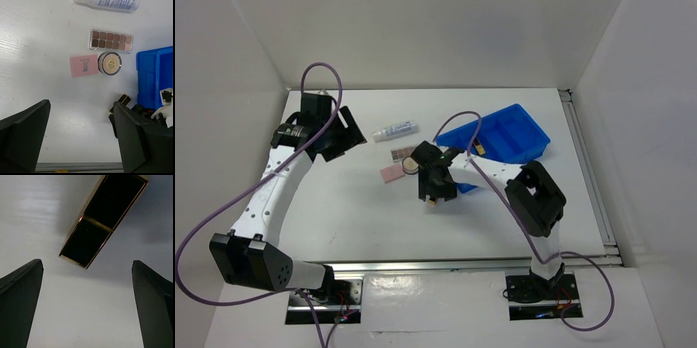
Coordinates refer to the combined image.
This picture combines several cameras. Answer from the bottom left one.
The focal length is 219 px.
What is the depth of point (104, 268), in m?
0.180
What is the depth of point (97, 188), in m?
0.125
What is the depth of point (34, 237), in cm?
17.1
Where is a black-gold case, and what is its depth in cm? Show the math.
Location: (104, 218)
Edges: (86, 202), (120, 222)
Apparent size = √((120 − 86)² + (222 − 202)²) = 39 px
True size ≈ 2.3 cm
Distance from the camera = focal length × true size / apparent size = 219 × 2.3 / 39 = 12.9 cm
